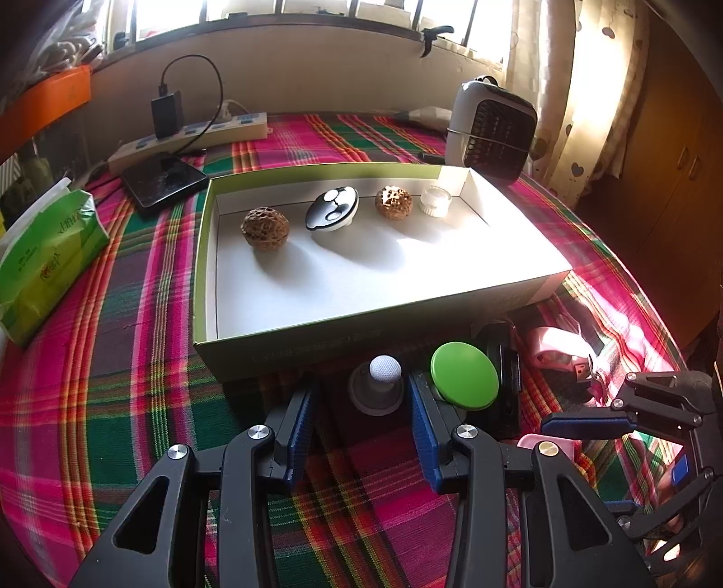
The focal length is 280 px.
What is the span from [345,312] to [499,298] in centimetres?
9.1

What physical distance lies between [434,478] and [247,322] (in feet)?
0.389

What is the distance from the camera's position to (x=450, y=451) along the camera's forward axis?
0.235 ft

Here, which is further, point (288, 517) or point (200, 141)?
point (200, 141)

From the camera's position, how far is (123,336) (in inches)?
4.79

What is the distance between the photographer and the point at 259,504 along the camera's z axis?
52 millimetres

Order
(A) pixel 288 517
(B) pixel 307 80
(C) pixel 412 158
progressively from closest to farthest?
(A) pixel 288 517 → (C) pixel 412 158 → (B) pixel 307 80

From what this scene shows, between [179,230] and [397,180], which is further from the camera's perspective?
[397,180]

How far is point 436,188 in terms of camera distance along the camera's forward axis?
0.232 metres

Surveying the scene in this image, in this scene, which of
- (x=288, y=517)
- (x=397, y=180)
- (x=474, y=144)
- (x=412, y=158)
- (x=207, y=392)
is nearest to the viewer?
(x=288, y=517)

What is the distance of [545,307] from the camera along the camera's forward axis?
0.186m

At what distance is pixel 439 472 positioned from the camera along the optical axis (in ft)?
0.215

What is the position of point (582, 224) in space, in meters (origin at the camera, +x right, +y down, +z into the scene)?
(0.357, -0.134, 0.329)

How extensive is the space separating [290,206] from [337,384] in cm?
15.2

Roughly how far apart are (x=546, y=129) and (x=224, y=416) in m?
0.621

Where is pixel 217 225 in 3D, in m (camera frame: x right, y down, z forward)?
(-0.105, -0.060, 0.179)

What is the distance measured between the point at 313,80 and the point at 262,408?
21.92 inches

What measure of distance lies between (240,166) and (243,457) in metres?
0.291

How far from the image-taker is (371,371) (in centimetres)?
10.6

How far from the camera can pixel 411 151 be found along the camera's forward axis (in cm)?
35.4

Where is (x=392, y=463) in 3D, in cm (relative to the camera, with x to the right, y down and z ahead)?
(1.4, 6.9, 10.9)

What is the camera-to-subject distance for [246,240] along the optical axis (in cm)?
18.0

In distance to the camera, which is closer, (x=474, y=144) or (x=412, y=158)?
(x=474, y=144)
